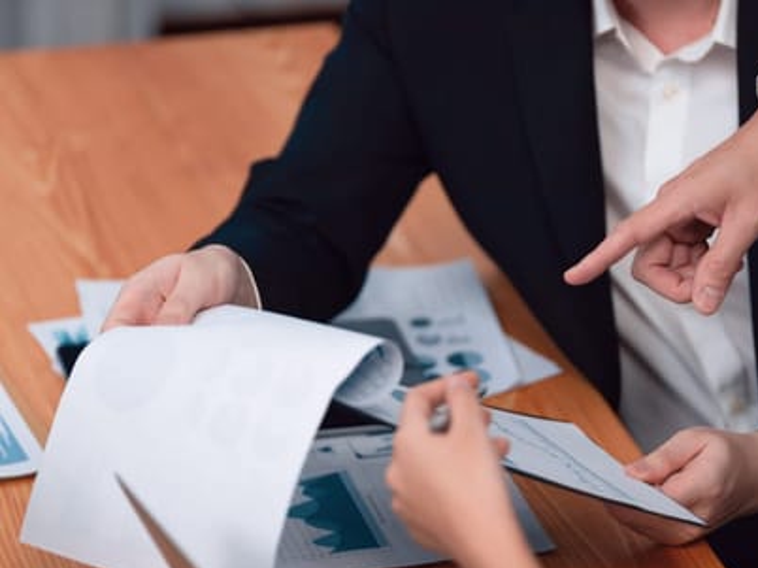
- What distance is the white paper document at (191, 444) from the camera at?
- 1.76 meters.
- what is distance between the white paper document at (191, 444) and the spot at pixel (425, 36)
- 0.59 meters.
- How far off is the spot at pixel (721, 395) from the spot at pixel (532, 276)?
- 0.19 meters.
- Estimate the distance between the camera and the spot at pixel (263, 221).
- 2.20 meters.
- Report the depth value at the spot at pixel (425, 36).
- 2.23 meters.
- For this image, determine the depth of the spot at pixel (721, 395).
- 2.24 meters.
